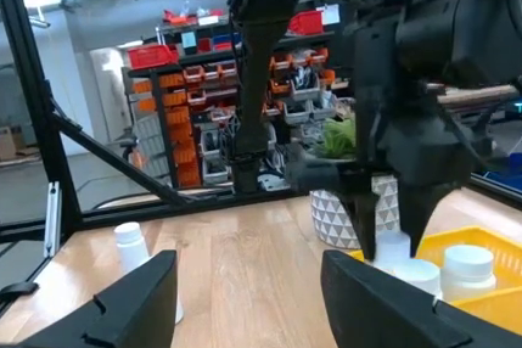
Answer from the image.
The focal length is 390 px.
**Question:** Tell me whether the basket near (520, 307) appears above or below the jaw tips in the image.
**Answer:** below

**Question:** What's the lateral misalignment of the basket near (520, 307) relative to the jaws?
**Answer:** 24 cm right

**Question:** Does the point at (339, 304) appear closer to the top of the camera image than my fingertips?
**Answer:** no

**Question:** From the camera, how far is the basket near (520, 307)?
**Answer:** 31 cm

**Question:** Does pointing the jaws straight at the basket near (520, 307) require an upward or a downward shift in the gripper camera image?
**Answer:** down

